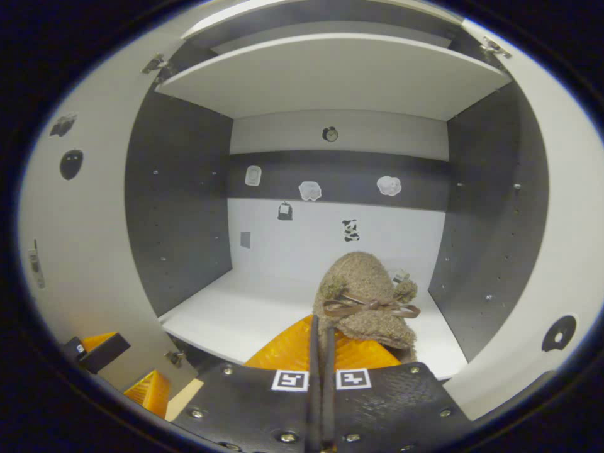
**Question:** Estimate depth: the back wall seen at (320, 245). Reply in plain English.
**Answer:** 44.5 cm or so.

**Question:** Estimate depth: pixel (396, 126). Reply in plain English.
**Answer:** 34.6 cm or so.

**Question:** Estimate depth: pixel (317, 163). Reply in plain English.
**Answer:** 40.7 cm or so.

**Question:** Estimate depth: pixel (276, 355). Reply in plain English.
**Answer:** 8.5 cm or so.

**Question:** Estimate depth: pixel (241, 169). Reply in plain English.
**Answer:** 44.6 cm or so.

